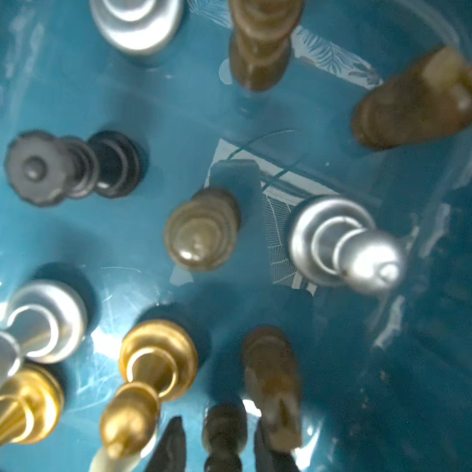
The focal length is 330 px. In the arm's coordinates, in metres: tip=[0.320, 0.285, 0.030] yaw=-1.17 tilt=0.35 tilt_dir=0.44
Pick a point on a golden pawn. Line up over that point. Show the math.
Golden pawn: at (158, 363)
Going straight down, the gripper lands at: (225, 435)
Error right in the picture ≈ -0.019 m
Error up in the picture ≈ 0.020 m
Picture right, in the arm's axes = (cos(yaw), sin(yaw)) = (cos(-1.17), sin(-1.17)) = (0.390, -0.921)
Picture up, in the arm's axes = (-sin(yaw), cos(yaw)) = (0.921, 0.390)
Move = error right × picture right + error up × picture up = -0.019 × (0.390, -0.921) + 0.020 × (0.921, 0.390) = (0.011, 0.025) m
New position = tip + move = (0.320, 0.285) + (0.011, 0.025) = (0.331, 0.310) m
Distance to move = √(0.011² + 0.025²) = 0.027 m
Lined up before moving (within 0.02 m)? 0.027 ≥ 0.02, so no
